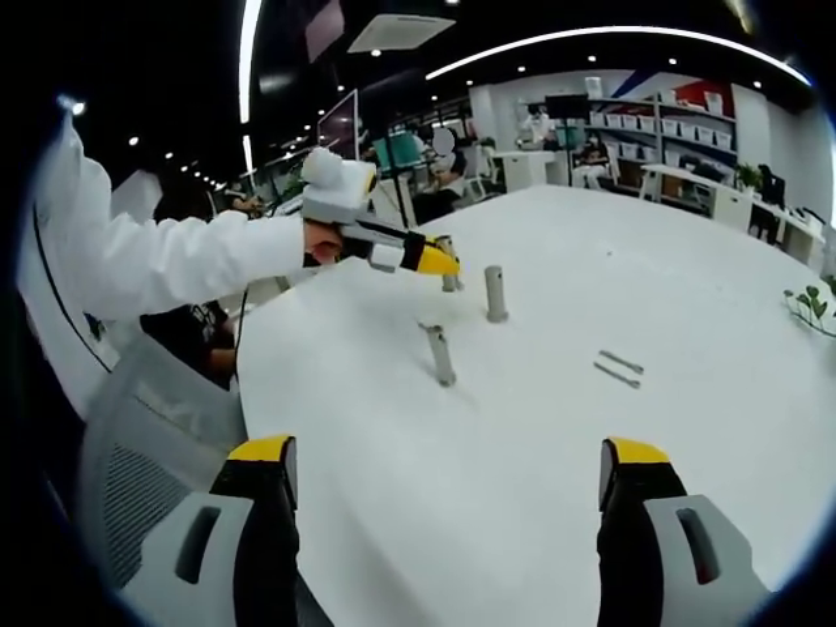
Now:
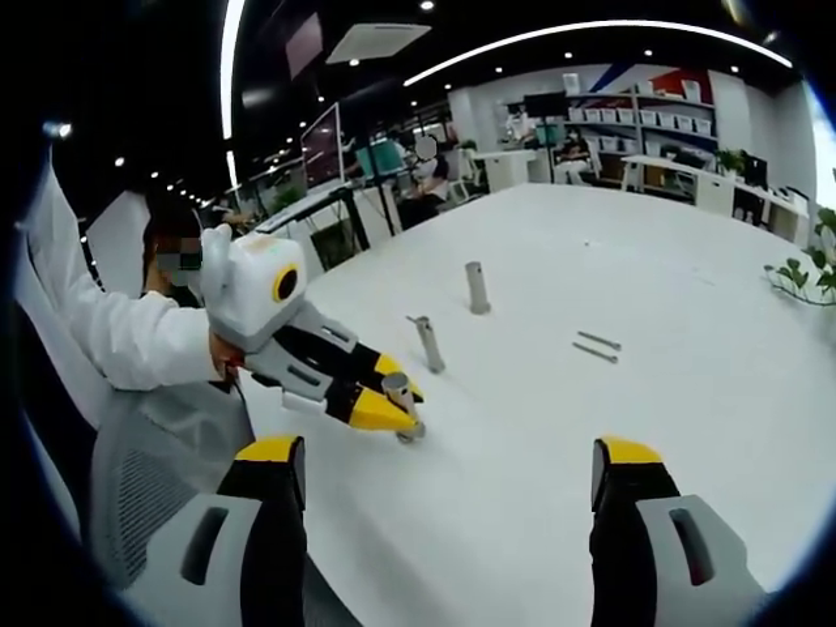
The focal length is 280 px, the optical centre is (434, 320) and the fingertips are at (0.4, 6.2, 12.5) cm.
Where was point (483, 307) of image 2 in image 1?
[501, 315]
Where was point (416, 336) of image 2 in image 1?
[426, 345]
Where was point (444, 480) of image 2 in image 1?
[447, 490]
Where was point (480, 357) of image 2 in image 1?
[494, 370]
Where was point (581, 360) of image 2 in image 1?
[601, 382]
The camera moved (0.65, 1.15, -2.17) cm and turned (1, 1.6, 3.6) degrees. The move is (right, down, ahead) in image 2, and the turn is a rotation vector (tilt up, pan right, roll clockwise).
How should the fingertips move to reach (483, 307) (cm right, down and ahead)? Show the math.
Match in image 1: (501, 315)
Lens distortion: small
With the camera's turn undone = (501, 315) rotated by (-1, -1.6, -3.6) degrees = (492, 316)
Shift in x = 492 − 483 = 9 px, too small to triangulate
Depth by eye ≈ 34.5 cm
Right of the camera ≈ 6.2 cm
Down from the camera ≈ -1.6 cm
From the fingertips = (right, down, depth) − fingertips = (6.2, -1.6, 34.5) − (0.4, 6.2, 12.5) = (5.8, -7.8, 22.0) cm
Would the fingertips close on that exact spot? no
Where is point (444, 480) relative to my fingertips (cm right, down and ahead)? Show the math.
Match in image 1: (447, 490)
Lens distortion: too large to triangulate
Depth by eye ≈ 18.5 cm
Right of the camera ≈ 0.8 cm
Down from the camera ≈ 11.9 cm
From the fingertips = (right, down, depth) − fingertips = (0.8, 11.9, 18.5) − (0.4, 6.2, 12.5) = (0.4, 5.7, 6.0) cm
Would the fingertips close on that exact spot? no
